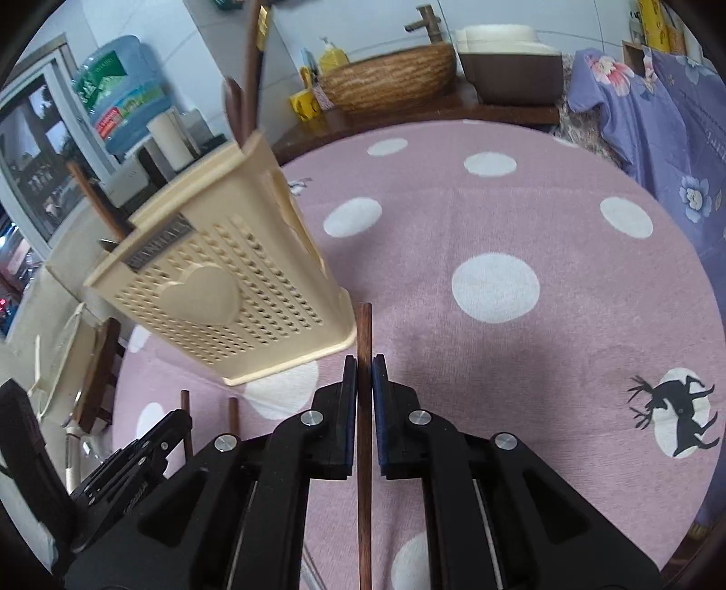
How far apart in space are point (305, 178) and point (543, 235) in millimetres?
385

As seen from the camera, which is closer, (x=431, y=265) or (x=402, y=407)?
(x=402, y=407)

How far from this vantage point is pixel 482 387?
156mm

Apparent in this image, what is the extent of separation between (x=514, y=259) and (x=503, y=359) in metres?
0.09

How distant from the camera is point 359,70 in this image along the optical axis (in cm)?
47.2

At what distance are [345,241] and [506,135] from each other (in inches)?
12.41

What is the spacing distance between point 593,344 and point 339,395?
17.1 cm

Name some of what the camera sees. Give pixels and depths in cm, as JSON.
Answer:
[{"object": "cream perforated utensil holder", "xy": [226, 290], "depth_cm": 14.3}, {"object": "woven basket", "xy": [389, 76], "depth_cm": 47.5}]

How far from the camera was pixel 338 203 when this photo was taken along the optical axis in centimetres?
35.0

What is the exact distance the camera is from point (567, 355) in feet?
0.47

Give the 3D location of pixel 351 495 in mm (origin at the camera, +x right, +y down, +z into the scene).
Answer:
(-7, 124, 139)

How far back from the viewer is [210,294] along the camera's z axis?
14.1 centimetres

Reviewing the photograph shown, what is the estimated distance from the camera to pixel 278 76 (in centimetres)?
73.1

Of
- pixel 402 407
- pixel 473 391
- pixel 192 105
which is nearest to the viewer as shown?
pixel 402 407

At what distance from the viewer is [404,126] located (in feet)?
1.55

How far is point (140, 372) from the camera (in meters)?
0.28

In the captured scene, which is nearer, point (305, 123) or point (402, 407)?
point (402, 407)

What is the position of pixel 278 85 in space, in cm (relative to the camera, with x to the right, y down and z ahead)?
(-29.6, -72.3, 74.0)
